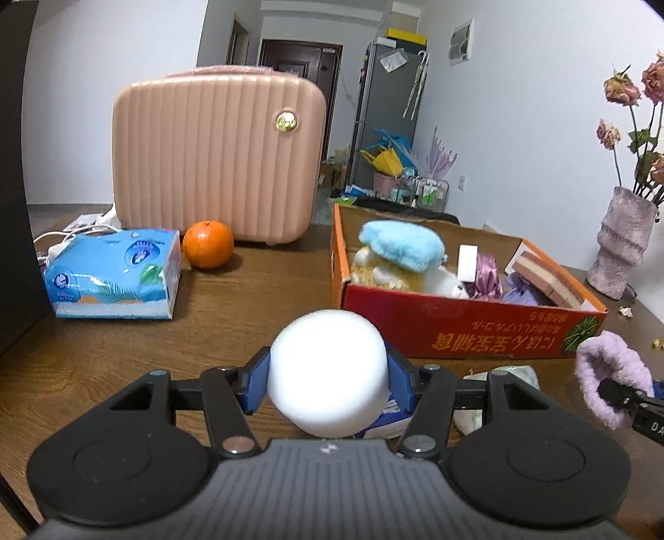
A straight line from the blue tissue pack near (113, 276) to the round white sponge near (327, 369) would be 0.225 m long.
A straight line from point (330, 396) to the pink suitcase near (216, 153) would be 0.346 m long.
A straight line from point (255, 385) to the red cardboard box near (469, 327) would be 0.207 m long.
